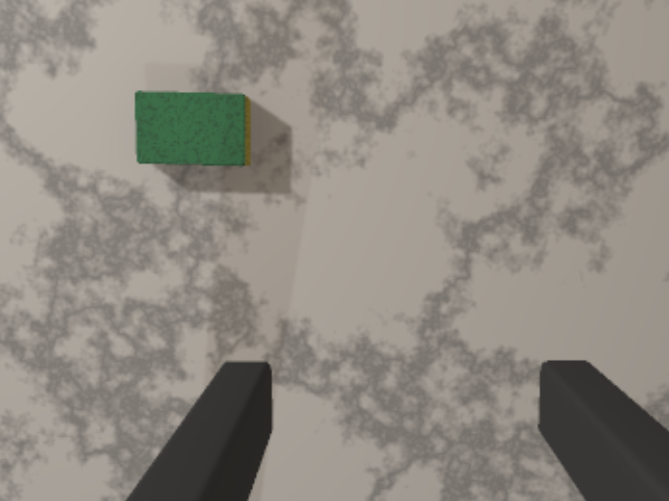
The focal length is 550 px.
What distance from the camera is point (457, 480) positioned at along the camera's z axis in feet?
1.624

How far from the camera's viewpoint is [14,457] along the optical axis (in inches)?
19.76

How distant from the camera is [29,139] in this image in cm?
45.6

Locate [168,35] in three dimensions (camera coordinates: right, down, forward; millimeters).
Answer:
(-133, -173, 439)

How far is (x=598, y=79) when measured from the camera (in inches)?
17.16

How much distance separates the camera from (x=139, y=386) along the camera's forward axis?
488 mm

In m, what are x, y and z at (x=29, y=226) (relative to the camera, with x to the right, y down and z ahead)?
(-0.258, -0.020, 0.467)

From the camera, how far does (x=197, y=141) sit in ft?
1.398

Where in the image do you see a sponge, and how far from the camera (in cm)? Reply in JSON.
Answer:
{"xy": [193, 128], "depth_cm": 42.5}

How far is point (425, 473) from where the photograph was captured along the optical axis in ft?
1.622

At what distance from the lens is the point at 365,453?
49.3cm
